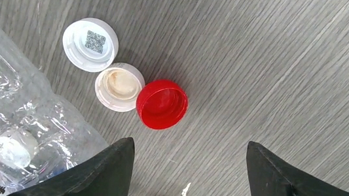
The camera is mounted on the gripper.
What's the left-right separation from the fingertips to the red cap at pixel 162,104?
18 millimetres to the left

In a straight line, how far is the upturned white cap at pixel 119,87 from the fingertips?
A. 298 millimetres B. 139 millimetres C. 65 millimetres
C.

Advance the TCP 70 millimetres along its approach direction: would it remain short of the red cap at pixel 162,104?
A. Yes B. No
B.

